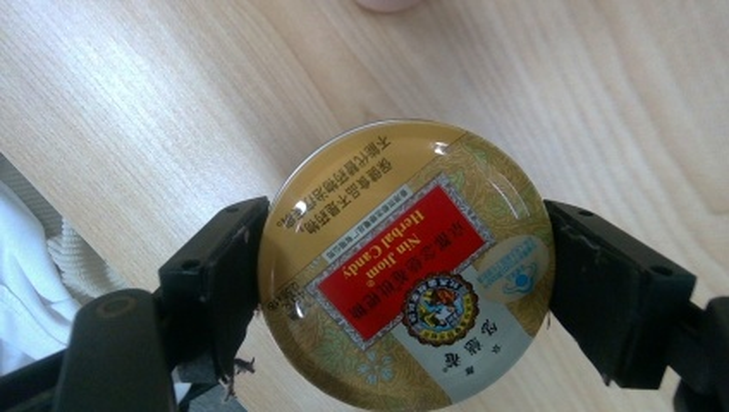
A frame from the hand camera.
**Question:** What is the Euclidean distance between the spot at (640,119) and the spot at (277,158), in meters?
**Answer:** About 0.172 meters apart.

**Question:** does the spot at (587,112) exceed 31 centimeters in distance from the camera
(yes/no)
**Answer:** No

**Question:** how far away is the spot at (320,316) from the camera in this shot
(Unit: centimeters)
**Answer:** Depth: 8.4 centimeters.

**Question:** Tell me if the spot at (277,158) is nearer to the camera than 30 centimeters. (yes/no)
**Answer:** Yes

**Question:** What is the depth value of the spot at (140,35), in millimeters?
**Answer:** That's 147 millimeters.

